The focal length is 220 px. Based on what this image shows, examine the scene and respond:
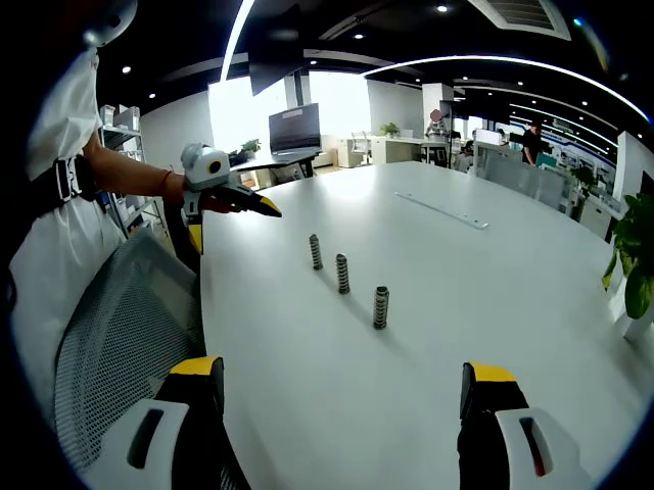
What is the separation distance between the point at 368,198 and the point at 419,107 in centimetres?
645.2

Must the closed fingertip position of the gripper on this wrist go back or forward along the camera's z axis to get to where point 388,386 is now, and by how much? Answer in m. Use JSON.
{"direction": "forward", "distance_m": 0.055}

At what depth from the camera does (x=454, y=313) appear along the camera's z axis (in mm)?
243

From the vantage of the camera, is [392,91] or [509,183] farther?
[392,91]

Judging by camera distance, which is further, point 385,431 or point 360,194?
point 360,194

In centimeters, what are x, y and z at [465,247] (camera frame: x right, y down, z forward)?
(24.7, -2.8, 36.3)

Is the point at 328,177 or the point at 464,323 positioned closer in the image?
the point at 464,323

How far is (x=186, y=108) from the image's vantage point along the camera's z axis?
2.601m

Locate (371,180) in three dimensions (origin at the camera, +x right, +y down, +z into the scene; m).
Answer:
(0.136, -0.318, 0.792)

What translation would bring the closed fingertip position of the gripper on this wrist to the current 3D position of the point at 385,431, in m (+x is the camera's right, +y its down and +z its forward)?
(0.039, 0.086, 0.018)

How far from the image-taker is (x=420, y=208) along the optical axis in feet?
1.733

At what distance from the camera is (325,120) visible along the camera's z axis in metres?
4.132

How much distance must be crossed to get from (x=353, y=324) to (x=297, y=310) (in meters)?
0.075

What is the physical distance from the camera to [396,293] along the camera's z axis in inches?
11.27

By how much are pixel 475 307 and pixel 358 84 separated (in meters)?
5.760

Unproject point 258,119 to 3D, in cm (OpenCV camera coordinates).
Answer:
(-156.2, -283.2, 343.7)

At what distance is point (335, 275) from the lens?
1.084 ft

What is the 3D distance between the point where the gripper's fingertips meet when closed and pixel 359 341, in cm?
11.0

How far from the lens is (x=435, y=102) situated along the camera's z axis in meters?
4.105

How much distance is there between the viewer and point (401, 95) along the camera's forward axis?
4446 mm

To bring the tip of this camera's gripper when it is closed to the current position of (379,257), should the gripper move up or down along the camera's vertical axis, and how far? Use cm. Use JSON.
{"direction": "up", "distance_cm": 6.9}

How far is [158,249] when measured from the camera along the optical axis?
0.290 m

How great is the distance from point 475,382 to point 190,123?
15.648 feet

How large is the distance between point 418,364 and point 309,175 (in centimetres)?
105.4

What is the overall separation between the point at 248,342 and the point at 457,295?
0.282 m

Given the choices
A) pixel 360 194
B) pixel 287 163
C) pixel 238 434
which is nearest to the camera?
pixel 238 434

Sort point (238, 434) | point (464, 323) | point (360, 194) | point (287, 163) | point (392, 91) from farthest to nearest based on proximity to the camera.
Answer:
point (392, 91)
point (287, 163)
point (360, 194)
point (464, 323)
point (238, 434)
